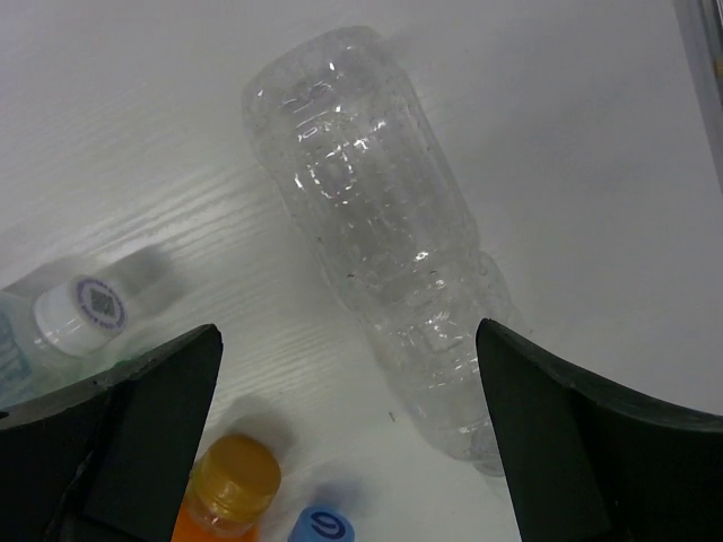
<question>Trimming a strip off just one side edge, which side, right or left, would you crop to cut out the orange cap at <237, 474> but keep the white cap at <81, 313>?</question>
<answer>right</answer>
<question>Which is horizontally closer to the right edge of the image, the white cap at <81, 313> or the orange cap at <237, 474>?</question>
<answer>the orange cap</answer>
